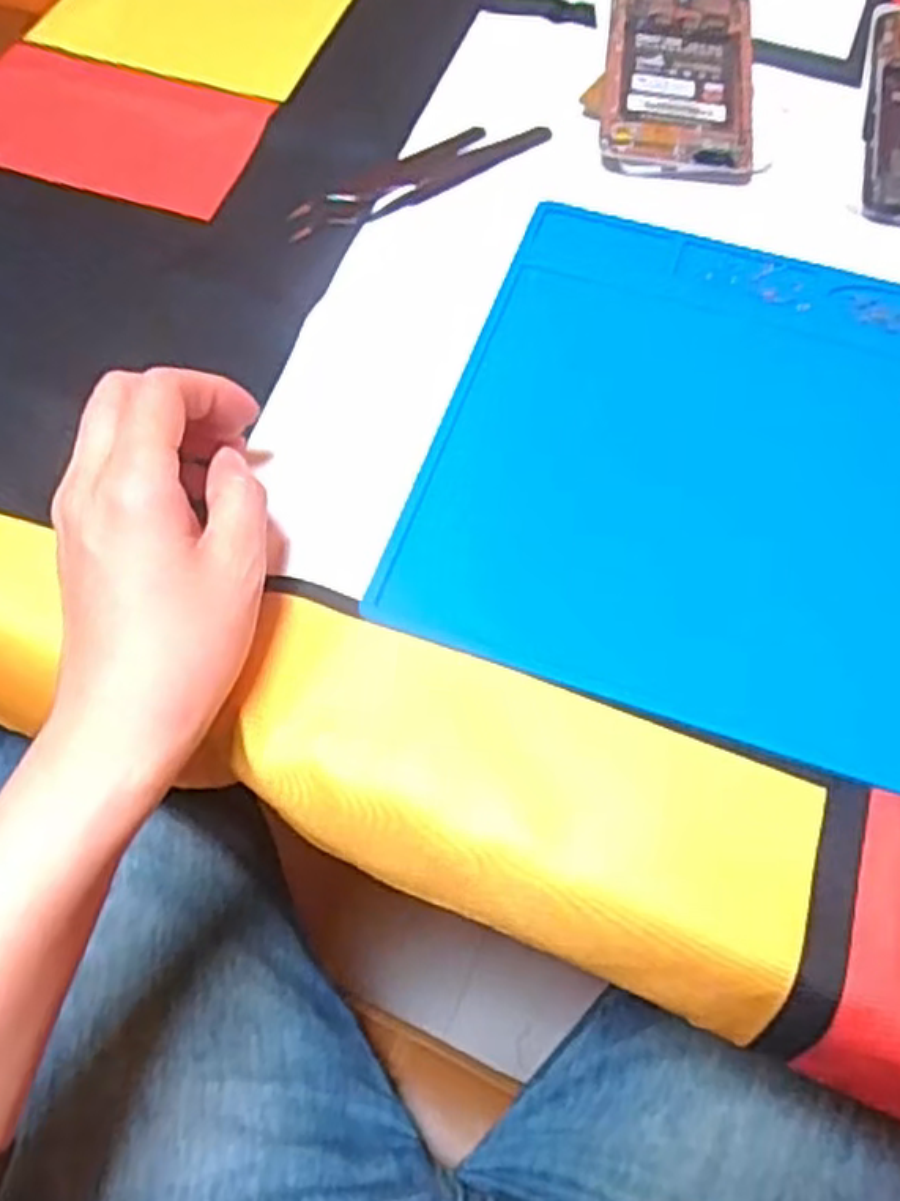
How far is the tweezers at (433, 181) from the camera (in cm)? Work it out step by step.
Opposite edges: (290, 239), (548, 127)
Actual size across the view: about 12.9 cm
Apparent size = sqrt((548 - 290)^2 + (239 - 127)^2) = 281 px
Focal length: about 1020 px
Distance from the camera = focal length * actual size / apparent size = 1020 * 12.9 / 281 = 46.8 cm
